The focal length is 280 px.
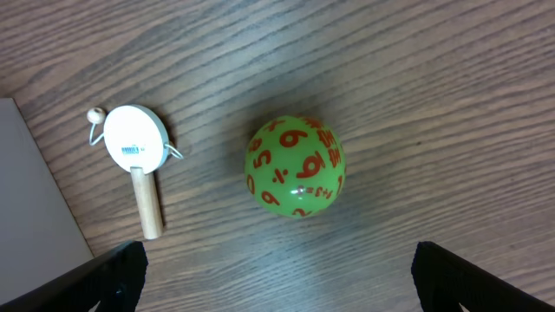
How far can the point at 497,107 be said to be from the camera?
0.692 ft

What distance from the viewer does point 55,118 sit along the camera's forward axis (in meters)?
0.209

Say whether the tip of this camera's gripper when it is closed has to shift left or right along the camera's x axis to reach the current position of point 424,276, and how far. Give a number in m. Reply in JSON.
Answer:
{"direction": "right", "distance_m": 0.047}

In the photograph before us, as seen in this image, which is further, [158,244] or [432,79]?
[158,244]

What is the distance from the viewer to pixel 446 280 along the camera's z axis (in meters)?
0.077

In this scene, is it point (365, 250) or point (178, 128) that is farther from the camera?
point (365, 250)

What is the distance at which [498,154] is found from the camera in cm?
21.9

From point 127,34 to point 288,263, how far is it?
0.216 m

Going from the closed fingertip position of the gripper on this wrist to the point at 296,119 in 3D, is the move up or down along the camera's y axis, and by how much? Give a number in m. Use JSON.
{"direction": "up", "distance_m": 0.056}

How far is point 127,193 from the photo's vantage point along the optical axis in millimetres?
223

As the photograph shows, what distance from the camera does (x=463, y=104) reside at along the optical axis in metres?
0.210

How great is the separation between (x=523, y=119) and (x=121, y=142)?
30.1 centimetres

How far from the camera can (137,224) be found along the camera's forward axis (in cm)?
23.0

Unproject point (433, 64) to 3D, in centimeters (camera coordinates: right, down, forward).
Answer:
(11.5, -6.6, 20.3)

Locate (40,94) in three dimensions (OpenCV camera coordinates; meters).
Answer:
(-0.172, -0.045, 0.204)

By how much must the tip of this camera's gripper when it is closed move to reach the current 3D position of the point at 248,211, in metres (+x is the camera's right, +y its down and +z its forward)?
(-0.021, 0.011, 0.133)

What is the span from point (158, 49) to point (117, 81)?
1.52 inches

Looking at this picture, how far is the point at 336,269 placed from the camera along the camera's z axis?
0.793ft

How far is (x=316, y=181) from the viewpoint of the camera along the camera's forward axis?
0.152 meters

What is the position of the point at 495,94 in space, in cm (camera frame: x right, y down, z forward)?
(16.5, -4.6, 20.8)

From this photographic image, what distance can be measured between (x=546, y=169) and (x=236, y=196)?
24.9cm

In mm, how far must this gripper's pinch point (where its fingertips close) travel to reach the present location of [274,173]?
65

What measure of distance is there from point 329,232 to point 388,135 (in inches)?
3.62

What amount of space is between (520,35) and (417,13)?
77 millimetres

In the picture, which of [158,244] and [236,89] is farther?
[158,244]
